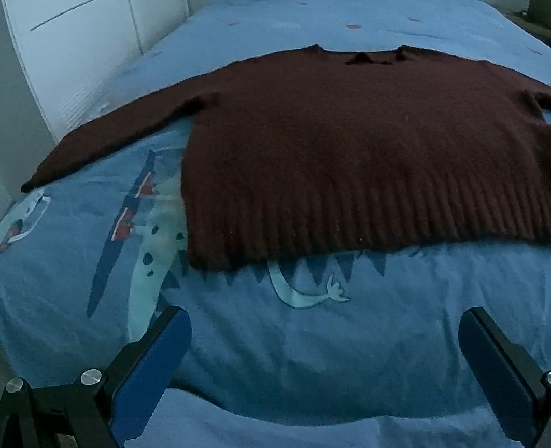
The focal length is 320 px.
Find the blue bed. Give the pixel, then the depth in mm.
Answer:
[321,333], 224 mm

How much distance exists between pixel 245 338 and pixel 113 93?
0.649 m

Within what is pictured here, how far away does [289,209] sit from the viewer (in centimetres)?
28.6

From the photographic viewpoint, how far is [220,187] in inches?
12.22

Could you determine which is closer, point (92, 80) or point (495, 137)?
point (495, 137)

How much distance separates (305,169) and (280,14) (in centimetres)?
85.3

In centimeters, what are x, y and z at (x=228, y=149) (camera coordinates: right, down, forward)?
(-5.3, -8.2, 34.7)

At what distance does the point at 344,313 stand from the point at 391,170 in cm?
14.6

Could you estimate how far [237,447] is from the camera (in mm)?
193

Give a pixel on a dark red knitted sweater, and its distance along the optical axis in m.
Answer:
(372,157), 0.303 m

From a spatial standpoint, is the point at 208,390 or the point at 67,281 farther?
the point at 67,281

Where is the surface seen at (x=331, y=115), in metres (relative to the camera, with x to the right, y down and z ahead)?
(0.064, -0.129, 0.359)

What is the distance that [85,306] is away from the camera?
26.9cm

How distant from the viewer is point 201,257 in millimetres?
265

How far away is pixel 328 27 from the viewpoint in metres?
0.711

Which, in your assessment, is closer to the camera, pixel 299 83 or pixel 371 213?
pixel 371 213

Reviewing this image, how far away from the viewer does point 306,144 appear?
0.334 metres

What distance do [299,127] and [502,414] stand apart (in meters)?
0.337
